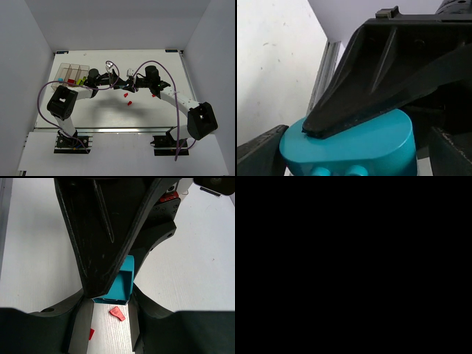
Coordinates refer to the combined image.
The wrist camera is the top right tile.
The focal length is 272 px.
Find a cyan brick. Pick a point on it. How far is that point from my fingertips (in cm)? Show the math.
Where the fingertips would meet: pixel (358, 132), depth ≈ 14.9 cm
Cyan brick: pixel (359, 157), depth ≈ 10.9 cm
Forward = object depth - fingertip depth = 10.9 - 14.9 = -4.0 cm
Right of the fingertips ≈ 0.2 cm
Down from the fingertips ≈ 0.6 cm
Distance = sqrt(forward^2 + right^2 + down^2) = sqrt((-4.0)^2 + 0.2^2 + 0.6^2) = 4.0 cm
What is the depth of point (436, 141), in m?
0.128
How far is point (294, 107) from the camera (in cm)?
46.5
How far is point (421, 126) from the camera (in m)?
0.170
